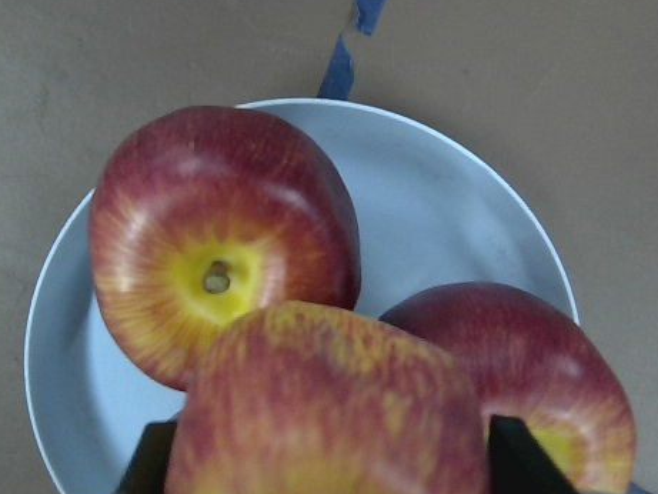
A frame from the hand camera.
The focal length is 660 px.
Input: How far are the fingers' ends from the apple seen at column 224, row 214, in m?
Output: 0.062
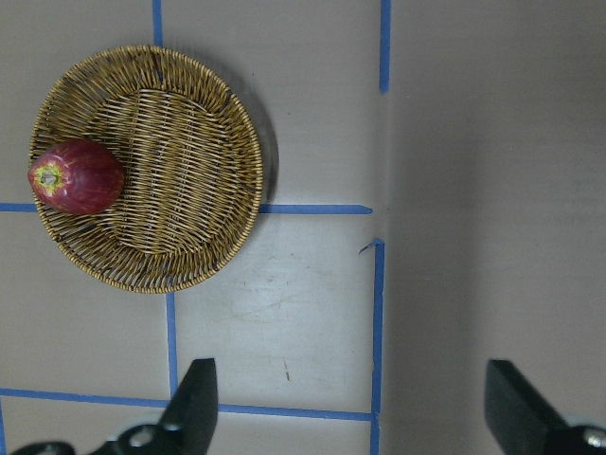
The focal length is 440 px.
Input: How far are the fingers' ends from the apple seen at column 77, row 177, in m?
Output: 0.358
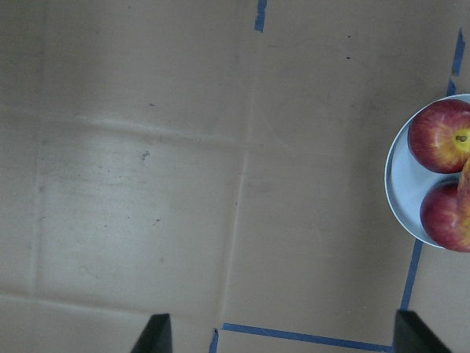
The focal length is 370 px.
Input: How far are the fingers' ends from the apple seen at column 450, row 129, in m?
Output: 0.304
